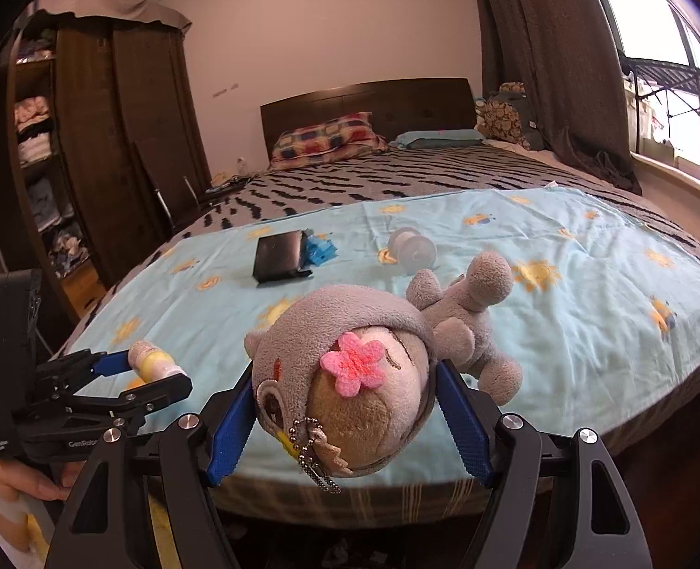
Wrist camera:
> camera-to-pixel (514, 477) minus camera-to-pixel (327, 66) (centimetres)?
-149.9 cm
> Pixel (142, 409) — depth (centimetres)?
12.2 cm
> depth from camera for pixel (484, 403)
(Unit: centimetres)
7.7 cm
